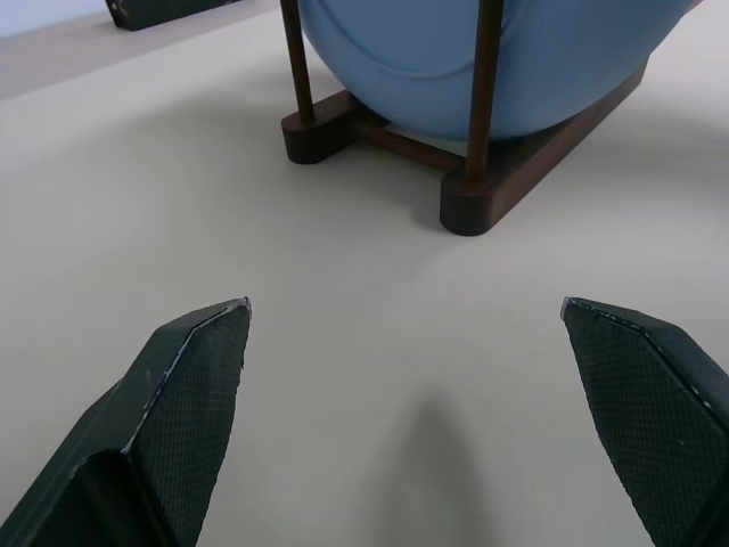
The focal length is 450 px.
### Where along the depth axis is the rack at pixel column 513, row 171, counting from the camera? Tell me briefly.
Approximately 0.192 m.

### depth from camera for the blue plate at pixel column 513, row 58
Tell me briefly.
It's about 0.163 m away.

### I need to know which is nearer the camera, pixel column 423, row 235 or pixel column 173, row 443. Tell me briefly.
I'd say pixel column 173, row 443.

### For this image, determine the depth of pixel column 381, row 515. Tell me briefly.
I'd estimate 0.113 m.

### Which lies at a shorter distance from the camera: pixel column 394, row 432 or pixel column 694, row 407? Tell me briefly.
Pixel column 694, row 407, I think.

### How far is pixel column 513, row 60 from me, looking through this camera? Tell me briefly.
Maybe 0.164 m.

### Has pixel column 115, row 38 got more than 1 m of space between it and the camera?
Nope

